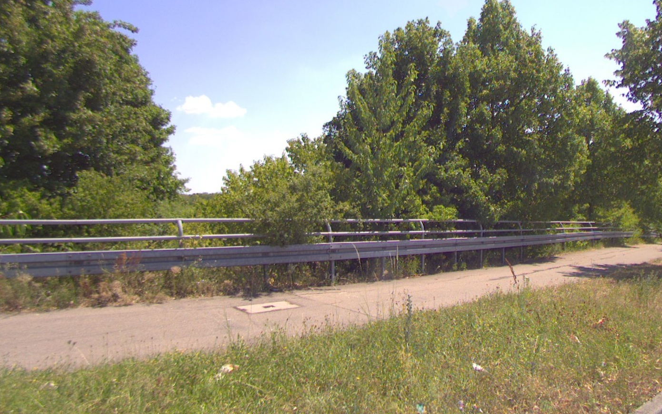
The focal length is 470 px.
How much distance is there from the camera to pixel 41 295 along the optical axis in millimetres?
6393

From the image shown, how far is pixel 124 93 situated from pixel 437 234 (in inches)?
325

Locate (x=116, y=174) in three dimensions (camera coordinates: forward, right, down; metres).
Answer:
(8.61, -3.70, -0.54)

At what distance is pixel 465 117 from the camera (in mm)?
13401

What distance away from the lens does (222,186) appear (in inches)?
391

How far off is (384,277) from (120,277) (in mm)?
4800

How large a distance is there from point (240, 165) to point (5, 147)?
419 centimetres

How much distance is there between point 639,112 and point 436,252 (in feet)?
22.4

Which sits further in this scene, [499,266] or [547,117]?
[547,117]

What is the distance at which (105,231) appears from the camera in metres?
8.36

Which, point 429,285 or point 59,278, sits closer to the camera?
point 59,278

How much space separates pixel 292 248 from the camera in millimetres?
8260

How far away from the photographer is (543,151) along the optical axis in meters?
14.4

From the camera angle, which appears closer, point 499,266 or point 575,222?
point 499,266

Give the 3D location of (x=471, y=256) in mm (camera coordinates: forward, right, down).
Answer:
(12609, 3841, 1305)

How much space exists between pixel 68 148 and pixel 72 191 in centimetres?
168

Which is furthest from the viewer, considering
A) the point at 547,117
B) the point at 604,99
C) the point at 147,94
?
the point at 604,99

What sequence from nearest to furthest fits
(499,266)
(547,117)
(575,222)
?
(499,266) < (547,117) < (575,222)

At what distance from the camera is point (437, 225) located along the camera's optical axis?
11.6 m

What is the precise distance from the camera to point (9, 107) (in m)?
9.42

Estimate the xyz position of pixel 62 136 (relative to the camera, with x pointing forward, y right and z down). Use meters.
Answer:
(9.20, -4.89, -1.25)

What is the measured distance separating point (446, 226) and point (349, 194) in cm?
273

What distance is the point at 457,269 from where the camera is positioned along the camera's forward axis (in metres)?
11.3
